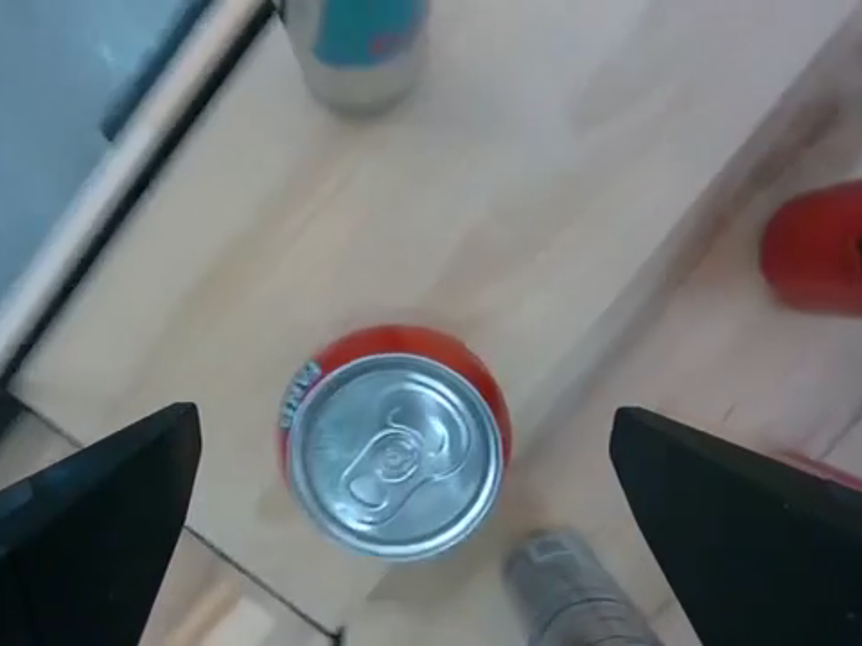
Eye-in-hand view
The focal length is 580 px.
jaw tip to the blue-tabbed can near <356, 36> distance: 5 in
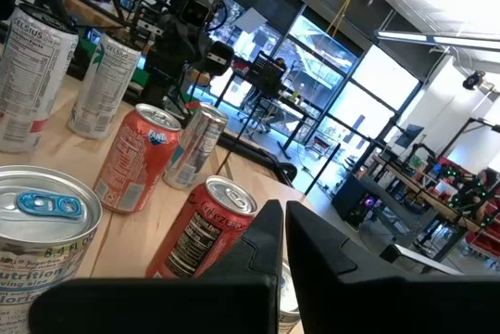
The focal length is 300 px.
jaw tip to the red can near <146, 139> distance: 10 in
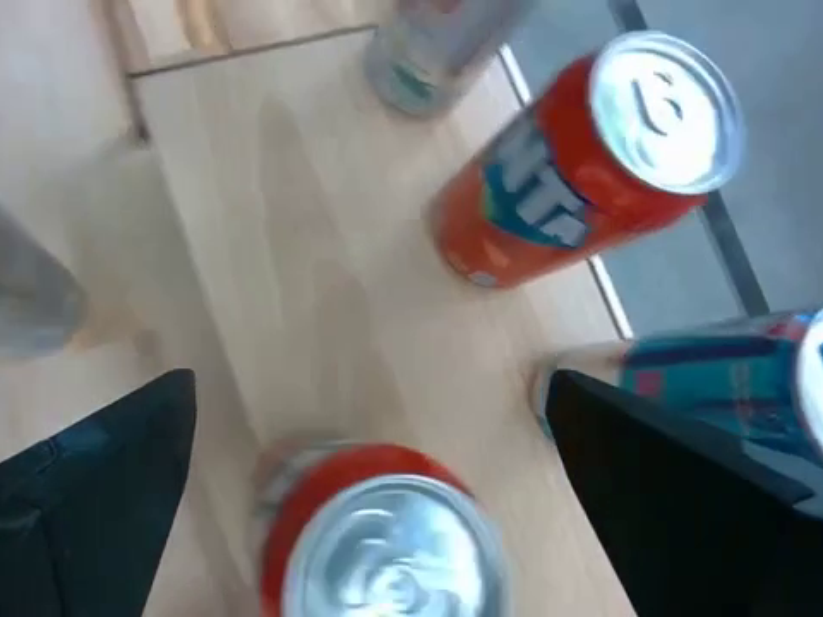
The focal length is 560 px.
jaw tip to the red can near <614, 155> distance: 4 in
